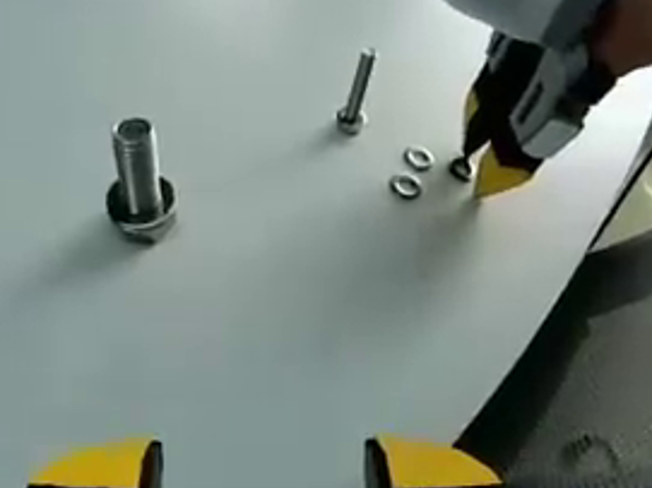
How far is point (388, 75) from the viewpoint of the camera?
37.6 cm

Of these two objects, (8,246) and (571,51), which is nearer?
(571,51)

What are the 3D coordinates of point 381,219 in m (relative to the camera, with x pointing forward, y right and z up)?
(0.294, 0.032, 0.014)

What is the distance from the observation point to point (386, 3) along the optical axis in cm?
44.7

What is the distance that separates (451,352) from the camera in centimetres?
25.6

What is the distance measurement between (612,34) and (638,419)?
21.0cm

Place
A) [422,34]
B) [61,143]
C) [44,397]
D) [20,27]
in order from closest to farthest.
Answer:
[44,397], [61,143], [20,27], [422,34]

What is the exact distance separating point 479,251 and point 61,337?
23.5 cm

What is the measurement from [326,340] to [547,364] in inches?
5.40

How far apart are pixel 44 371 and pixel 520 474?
0.239m

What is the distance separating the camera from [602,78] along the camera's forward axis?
0.677 ft

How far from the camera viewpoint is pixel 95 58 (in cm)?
32.7

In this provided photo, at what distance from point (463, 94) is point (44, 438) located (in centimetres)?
36.7

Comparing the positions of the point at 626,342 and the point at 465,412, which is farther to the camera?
the point at 626,342

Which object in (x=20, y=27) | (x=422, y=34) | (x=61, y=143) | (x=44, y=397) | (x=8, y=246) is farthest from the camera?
(x=422, y=34)

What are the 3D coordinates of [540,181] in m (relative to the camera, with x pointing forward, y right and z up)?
(0.346, 0.157, 0.043)

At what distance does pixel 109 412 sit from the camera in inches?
7.96

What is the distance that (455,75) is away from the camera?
1.308 feet

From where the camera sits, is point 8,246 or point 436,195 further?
point 436,195

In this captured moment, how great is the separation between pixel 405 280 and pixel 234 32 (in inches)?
9.39

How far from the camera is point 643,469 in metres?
0.219

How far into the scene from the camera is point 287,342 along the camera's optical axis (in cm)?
24.1

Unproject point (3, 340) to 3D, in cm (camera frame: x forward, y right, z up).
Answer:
(20.6, -15.2, -4.9)
